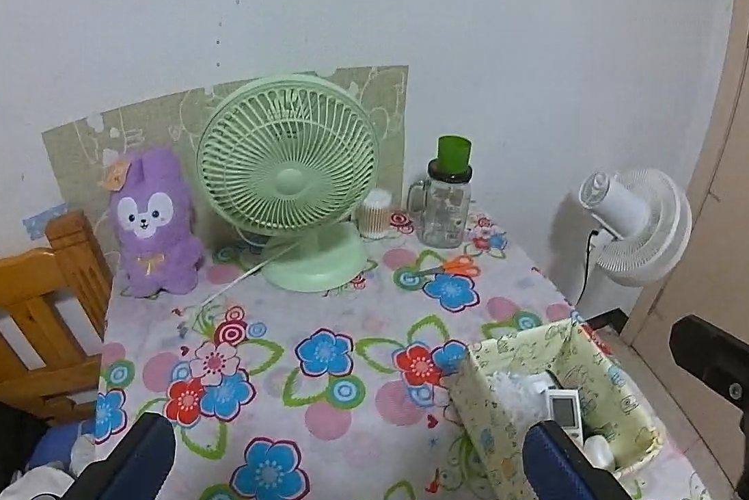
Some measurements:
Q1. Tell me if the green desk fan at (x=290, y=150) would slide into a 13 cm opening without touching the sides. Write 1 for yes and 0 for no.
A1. 0

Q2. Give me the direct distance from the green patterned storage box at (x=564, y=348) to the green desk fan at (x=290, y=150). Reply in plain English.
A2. As the crow flies, the green patterned storage box at (x=564, y=348) to the green desk fan at (x=290, y=150) is 39.4 cm.

